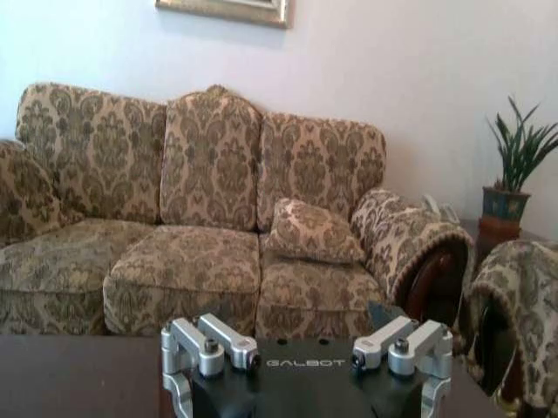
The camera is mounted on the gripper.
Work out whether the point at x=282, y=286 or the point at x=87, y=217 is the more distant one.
The point at x=87, y=217.

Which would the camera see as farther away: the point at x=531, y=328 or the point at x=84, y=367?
The point at x=531, y=328.

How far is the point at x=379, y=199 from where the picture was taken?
4.9 feet.

